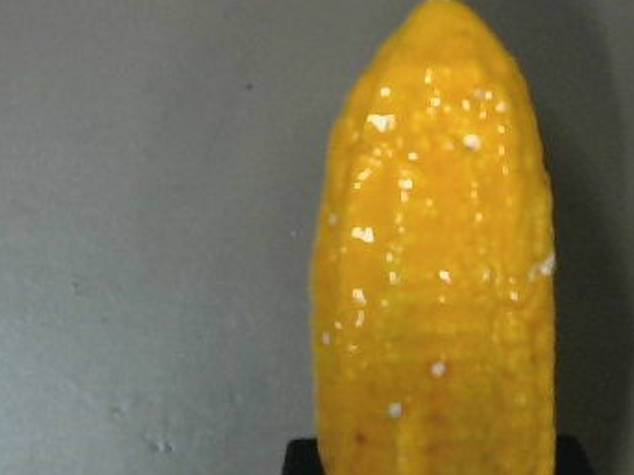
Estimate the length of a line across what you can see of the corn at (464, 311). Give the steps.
Real size ≈ 3.9 cm
Edge pixels: (313, 311), (553, 311)
Size in pixels = 553 − 313 = 240 px
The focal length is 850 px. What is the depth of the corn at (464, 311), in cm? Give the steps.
Distance from the camera = focal length × real size / size in pixels = 850 × 3.9 / 240 = 13.8 cm
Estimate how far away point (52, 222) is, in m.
0.167
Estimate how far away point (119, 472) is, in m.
0.174
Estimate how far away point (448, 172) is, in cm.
13.5
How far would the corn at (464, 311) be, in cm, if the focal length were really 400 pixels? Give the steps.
Distance from the camera = focal length × real size / size in pixels = 400 × 3.9 / 240 = 6.5 cm
